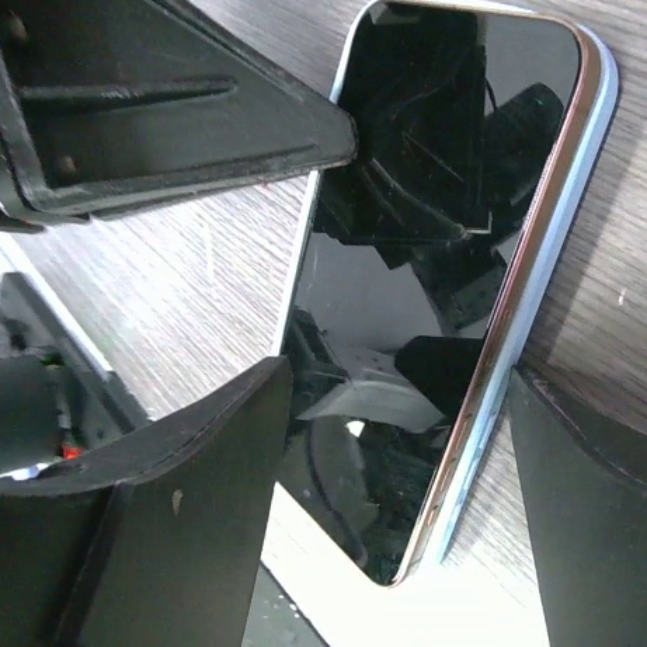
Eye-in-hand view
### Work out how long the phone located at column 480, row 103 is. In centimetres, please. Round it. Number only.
16

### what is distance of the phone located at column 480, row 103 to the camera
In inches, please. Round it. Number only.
5

